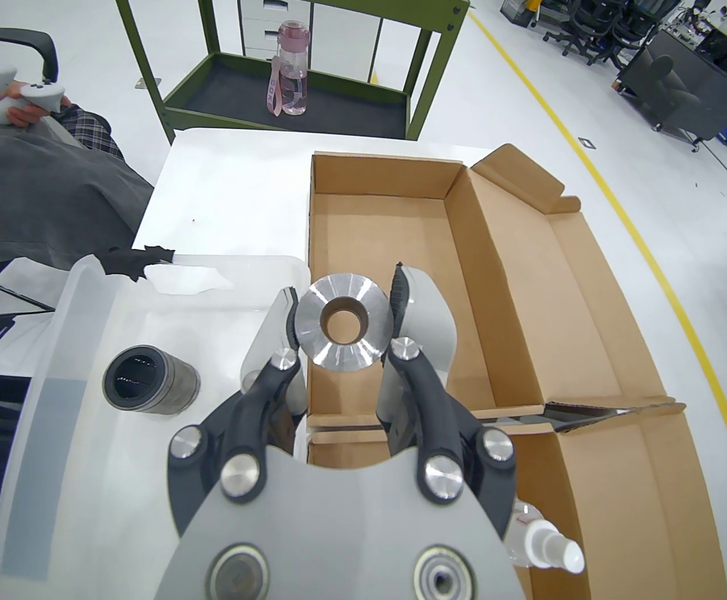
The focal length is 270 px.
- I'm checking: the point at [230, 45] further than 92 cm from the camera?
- Yes.
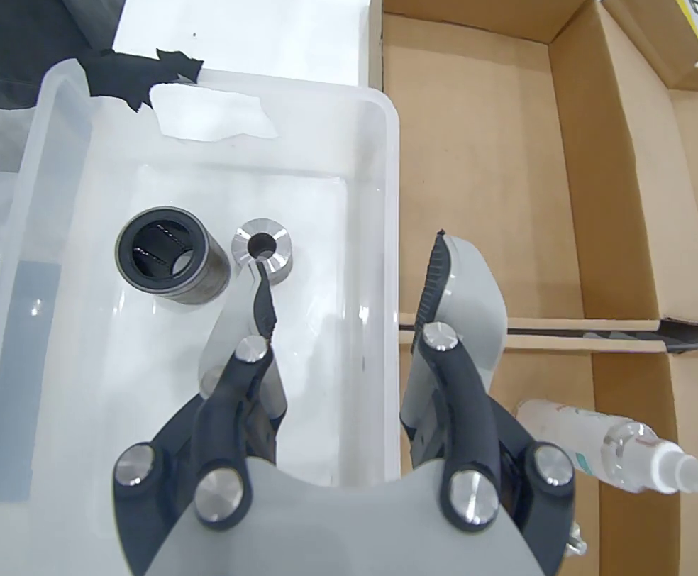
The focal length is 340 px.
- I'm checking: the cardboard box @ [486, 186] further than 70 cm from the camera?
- No.
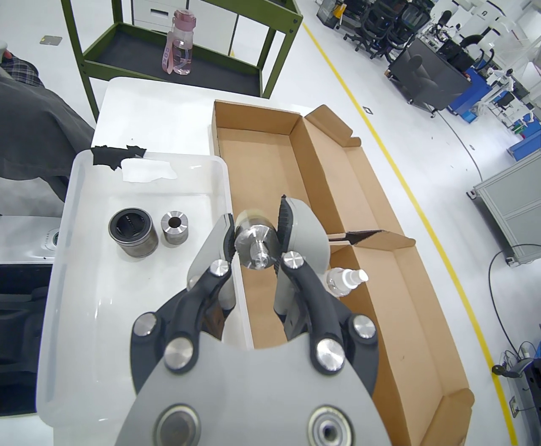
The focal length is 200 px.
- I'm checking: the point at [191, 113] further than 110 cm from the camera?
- No.
